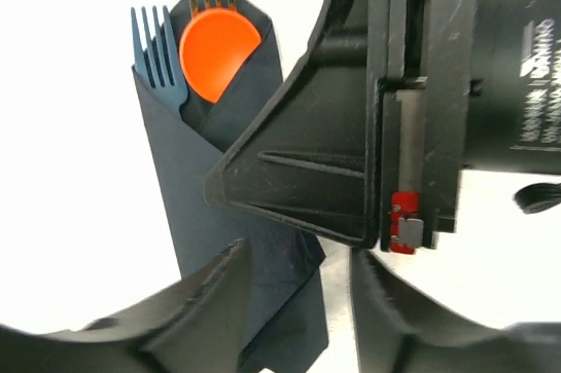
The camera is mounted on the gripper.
With the gripper as reference, the orange spoon at 219,38 sits to the left.
For the fingers to line up with the slim blue plastic fork at 160,71, the hand should shift 2.9 in left.
The forward distance from the fingertips along the gripper's pointing direction to the slim blue plastic fork at 160,71 is 3.8 in.
Along the tool axis, the orange spoon at 219,38 sits beyond the tool tip by 4.0 in.
